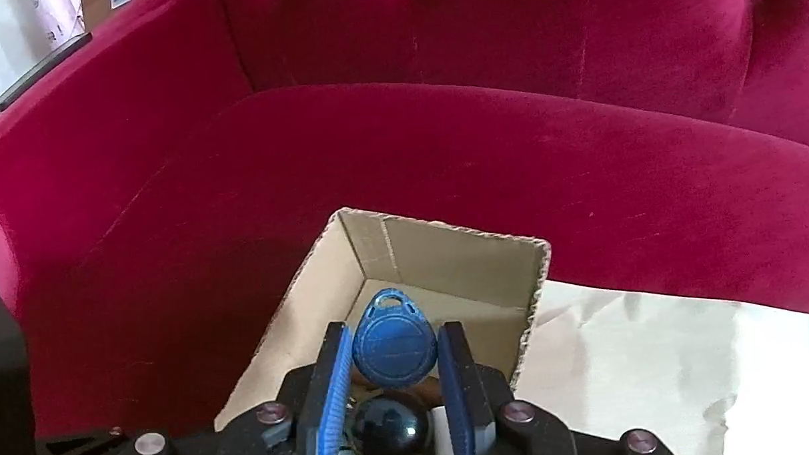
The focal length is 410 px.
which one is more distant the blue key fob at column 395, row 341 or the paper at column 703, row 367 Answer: Farther: the paper
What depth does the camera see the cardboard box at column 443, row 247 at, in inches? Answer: 8.6 in, roughly.
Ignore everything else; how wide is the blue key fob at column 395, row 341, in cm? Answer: About 2.8 cm, judging by the image.
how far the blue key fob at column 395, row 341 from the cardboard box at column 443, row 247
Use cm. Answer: About 10.2 cm apart.
